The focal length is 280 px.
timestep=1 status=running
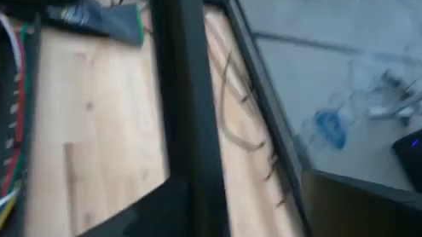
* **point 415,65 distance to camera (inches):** 131.4
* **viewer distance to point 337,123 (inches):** 82.8
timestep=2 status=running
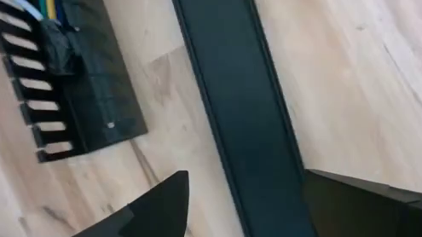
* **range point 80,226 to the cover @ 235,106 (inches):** 5.8
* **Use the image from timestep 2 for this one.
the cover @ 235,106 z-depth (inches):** 7.4
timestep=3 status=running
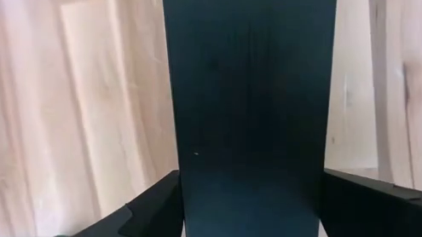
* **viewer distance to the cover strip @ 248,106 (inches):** 3.3
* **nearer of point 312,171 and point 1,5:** point 312,171
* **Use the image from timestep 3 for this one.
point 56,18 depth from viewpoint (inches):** 9.2
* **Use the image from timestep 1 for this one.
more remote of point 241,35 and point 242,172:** point 241,35
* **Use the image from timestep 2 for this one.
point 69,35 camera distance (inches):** 7.5
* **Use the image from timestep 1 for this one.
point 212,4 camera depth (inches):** 26.4
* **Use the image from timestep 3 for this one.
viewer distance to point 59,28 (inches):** 9.2
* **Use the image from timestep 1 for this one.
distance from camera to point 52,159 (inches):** 14.3
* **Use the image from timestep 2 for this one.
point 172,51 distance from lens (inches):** 7.6
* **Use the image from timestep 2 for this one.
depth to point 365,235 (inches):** 2.6
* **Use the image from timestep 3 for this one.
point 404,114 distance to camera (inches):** 6.6
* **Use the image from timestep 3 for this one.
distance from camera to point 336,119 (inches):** 7.0
